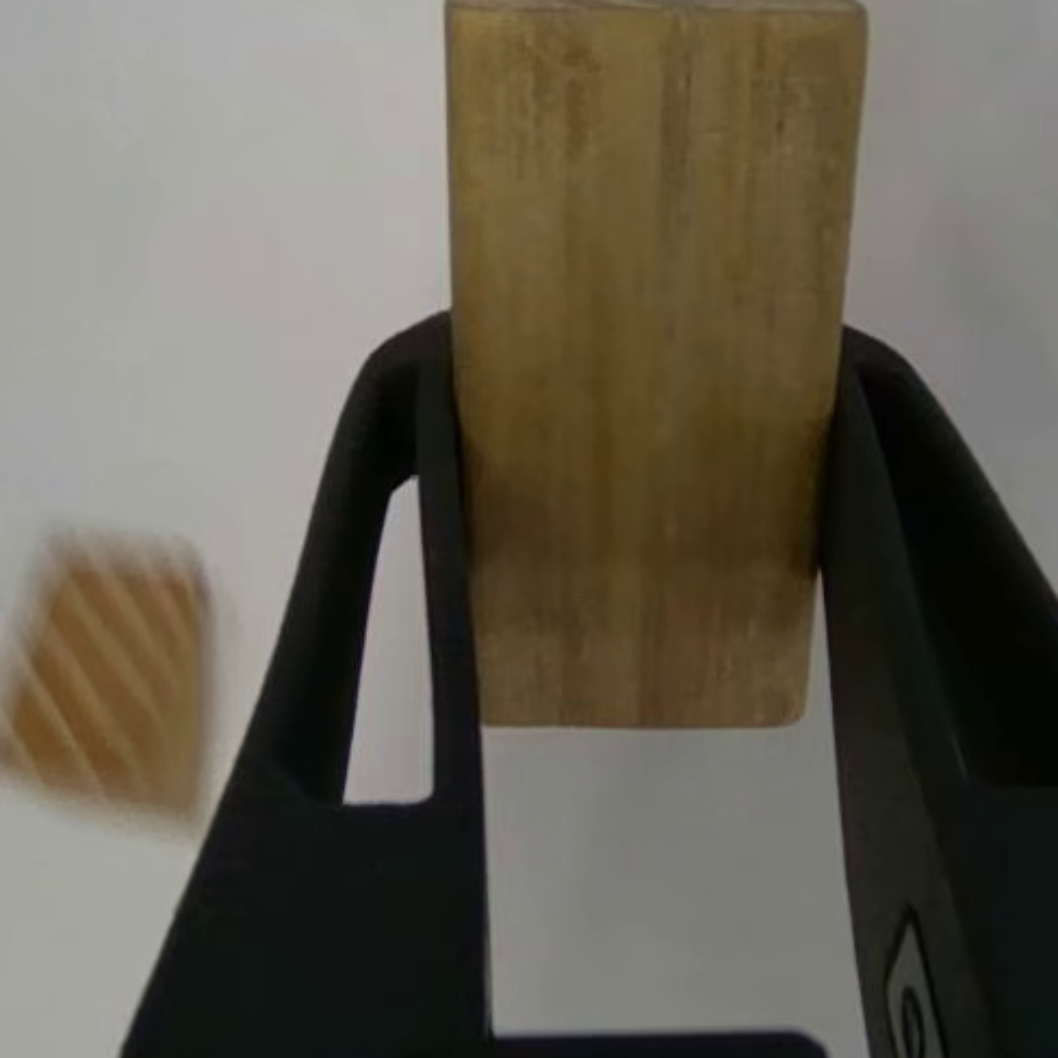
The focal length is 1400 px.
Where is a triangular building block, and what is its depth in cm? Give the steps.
Pixel: (102, 673)
Edge pixels: (3, 647), (215, 694)
Apparent span = √((215 − 3)² + (694 − 647)²) = 217 px
Physical span ≈ 3.6 cm
Distance from the camera = focal length × physical span / apparent span = 1400 × 3.6 / 217 = 23.2 cm
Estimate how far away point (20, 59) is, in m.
0.196
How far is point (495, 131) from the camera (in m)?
0.100
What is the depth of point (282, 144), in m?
0.194
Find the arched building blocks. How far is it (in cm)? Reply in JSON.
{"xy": [653, 343], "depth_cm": 10.6}
